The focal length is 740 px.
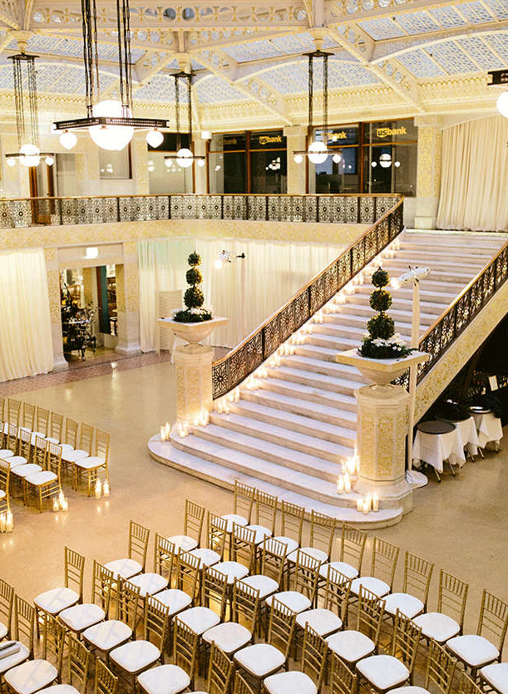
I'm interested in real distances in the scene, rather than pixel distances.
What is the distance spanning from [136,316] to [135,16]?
27.8 ft

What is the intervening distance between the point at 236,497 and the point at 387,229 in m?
7.74

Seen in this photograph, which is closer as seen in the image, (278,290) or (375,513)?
(375,513)

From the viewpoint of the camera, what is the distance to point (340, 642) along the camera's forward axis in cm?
618

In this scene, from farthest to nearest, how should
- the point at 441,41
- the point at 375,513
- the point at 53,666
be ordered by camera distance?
1. the point at 441,41
2. the point at 375,513
3. the point at 53,666

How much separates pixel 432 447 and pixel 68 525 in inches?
207

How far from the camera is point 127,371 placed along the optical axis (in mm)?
17628

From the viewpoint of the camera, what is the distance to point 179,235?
2013cm

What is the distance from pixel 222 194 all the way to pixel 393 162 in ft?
14.8

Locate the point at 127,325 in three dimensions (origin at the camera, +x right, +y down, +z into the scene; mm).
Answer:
(-3321, -567, 19477)

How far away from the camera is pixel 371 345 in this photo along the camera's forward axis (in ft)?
31.2

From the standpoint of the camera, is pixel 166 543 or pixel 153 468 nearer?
pixel 166 543

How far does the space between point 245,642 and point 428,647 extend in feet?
5.27

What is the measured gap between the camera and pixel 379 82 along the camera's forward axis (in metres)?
16.5

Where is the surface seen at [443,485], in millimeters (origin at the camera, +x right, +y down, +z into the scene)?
(2722, 1994, 10665)

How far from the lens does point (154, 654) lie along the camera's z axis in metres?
6.06

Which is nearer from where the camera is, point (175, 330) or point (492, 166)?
point (175, 330)

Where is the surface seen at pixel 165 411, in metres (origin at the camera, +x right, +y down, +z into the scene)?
(-1.72, 1.25, 14.30)

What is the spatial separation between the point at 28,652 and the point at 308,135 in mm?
15555

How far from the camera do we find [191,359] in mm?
12217

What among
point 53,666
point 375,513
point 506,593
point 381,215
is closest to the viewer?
point 53,666

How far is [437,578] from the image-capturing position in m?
8.19

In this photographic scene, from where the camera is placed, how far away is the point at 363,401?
32.2ft
